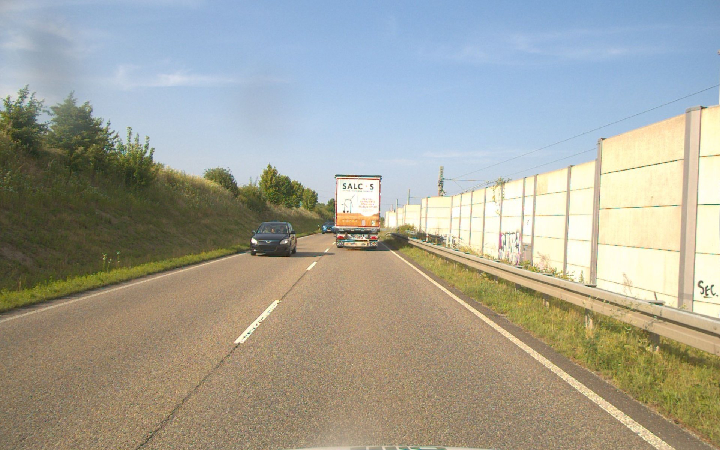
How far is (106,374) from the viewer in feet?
19.4

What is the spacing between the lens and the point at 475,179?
65.8m

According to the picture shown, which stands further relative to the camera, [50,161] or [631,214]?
[50,161]

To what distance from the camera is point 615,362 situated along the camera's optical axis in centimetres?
631

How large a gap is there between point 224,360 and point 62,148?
994 inches

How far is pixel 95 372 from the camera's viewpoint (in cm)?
592

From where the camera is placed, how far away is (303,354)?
6.96 metres

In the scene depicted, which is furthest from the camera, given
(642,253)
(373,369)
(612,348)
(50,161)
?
(50,161)

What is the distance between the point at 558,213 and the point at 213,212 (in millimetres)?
27908

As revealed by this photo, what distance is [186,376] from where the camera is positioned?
5.81 meters

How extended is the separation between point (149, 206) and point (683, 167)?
26508 millimetres

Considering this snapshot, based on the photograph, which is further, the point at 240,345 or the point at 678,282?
the point at 678,282

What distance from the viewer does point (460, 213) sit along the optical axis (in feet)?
175

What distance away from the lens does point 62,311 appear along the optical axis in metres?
9.71

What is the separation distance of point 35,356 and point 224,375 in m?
2.33

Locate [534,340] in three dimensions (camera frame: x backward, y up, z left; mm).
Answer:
(-8069, -1511, -2251)

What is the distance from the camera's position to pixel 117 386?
5.54 meters

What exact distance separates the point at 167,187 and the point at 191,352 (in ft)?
117

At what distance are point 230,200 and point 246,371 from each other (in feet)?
181

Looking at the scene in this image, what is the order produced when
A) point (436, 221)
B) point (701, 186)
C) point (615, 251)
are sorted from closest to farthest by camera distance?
point (701, 186), point (615, 251), point (436, 221)

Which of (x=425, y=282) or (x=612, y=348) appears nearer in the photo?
(x=612, y=348)

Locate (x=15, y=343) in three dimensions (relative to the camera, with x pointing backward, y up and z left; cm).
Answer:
(-720, -138, 416)

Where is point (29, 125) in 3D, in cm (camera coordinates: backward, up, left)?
(-2330, 354, 1293)
